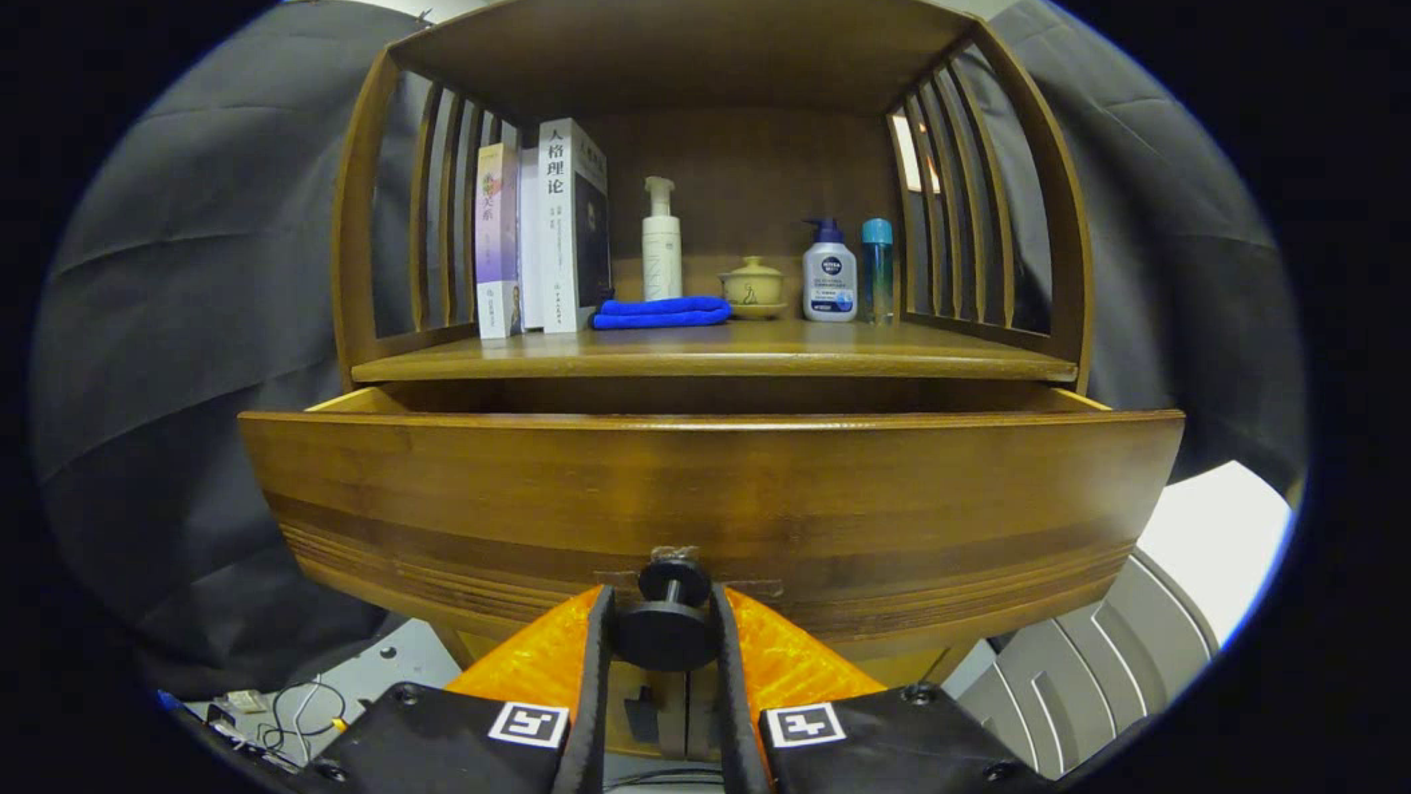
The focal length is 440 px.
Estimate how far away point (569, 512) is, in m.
0.152
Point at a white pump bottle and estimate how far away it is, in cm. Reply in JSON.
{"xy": [661, 244], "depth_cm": 45.3}
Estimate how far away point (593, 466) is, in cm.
14.6
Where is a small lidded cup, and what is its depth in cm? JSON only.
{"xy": [755, 287], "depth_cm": 46.7}
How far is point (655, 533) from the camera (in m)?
0.151
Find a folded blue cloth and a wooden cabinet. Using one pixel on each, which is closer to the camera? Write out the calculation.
Folded blue cloth: at (661, 313), depth ≈ 41.9 cm
Wooden cabinet: at (715, 189), depth ≈ 51.6 cm
Compare the depths: 41.9 < 51.6
Answer: folded blue cloth
